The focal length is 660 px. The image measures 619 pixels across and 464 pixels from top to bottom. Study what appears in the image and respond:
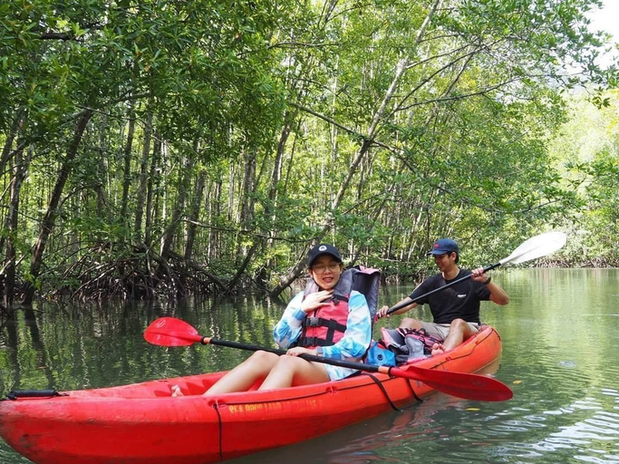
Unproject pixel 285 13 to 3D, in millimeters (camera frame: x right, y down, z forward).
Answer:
(-339, -3035, 9094)

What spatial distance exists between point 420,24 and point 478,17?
3.90m

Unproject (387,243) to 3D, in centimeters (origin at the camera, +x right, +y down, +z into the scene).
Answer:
(218, 32, 1831)

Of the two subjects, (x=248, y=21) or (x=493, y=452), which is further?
(x=248, y=21)

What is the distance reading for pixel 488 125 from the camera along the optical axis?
15.9m

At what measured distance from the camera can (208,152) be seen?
8839mm

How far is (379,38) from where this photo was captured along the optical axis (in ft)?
48.8

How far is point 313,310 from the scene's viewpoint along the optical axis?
4.09 metres

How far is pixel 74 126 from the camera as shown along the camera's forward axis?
29.7 ft

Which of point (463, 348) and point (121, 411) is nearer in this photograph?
point (121, 411)

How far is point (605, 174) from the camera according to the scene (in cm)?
856

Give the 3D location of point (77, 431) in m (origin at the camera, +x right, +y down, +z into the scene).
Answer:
(-1.05, 0.91, 3.00)

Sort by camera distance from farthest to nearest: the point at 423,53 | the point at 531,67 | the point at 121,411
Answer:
1. the point at 423,53
2. the point at 531,67
3. the point at 121,411

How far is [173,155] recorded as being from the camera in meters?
10.1

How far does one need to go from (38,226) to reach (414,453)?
9.75m

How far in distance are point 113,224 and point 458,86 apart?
13.4 m

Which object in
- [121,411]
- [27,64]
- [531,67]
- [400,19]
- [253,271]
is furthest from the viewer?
[253,271]

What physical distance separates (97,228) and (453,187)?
5.23 m

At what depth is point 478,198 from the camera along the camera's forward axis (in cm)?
935

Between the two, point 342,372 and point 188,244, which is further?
point 188,244

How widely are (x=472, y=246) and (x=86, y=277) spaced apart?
12.1 m

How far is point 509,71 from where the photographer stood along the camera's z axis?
1137cm

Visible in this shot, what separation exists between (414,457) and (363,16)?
34.9 ft
